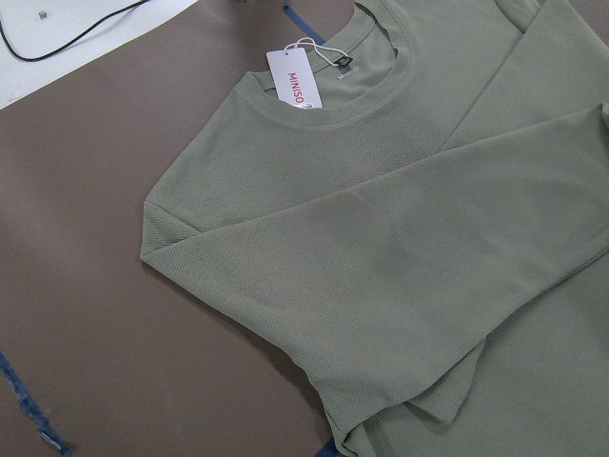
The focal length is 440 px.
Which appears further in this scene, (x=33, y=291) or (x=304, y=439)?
(x=33, y=291)

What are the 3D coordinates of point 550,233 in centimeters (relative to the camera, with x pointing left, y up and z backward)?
(-21.6, -0.2, -38.9)

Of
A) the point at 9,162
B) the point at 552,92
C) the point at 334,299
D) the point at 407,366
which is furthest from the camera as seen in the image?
the point at 552,92

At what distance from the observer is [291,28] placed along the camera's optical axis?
0.47 meters

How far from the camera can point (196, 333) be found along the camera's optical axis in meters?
0.33

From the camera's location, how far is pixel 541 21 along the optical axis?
505 mm

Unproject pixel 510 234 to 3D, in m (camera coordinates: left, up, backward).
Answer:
(-0.179, -0.003, -0.386)

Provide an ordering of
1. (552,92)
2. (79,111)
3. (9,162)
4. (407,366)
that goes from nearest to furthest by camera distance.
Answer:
(407,366) → (9,162) → (79,111) → (552,92)

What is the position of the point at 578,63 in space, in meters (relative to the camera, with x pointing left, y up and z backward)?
(-0.302, 0.185, -0.487)

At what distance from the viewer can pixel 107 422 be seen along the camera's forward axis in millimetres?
300

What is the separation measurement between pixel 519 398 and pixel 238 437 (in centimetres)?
20.7

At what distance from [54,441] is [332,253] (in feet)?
0.78

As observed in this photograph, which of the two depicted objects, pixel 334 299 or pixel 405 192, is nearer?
pixel 334 299

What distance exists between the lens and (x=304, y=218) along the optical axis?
14.85 inches

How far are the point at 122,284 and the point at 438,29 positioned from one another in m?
0.42

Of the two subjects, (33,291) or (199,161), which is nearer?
(33,291)

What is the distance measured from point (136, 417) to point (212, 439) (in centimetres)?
5.4

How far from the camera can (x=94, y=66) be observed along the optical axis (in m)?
0.43

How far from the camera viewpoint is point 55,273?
1.113 feet

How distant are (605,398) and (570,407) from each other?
31 millimetres

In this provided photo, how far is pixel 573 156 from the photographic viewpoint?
1.403ft

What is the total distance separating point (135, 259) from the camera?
350 mm

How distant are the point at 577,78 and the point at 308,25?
0.972ft
